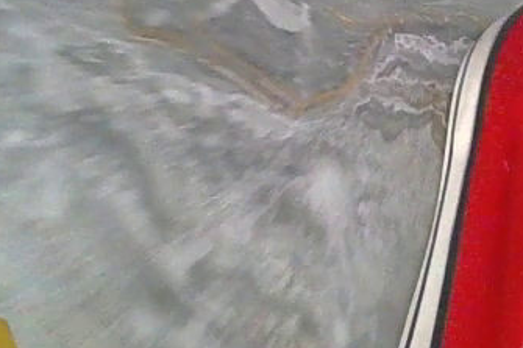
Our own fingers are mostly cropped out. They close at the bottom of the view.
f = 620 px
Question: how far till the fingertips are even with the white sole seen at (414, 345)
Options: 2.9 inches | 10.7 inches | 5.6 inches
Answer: 2.9 inches

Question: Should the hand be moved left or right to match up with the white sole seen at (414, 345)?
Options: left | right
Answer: right

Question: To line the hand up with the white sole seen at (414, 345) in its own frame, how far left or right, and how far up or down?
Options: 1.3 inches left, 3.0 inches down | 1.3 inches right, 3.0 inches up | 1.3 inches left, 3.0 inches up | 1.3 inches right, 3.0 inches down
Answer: 1.3 inches right, 3.0 inches down

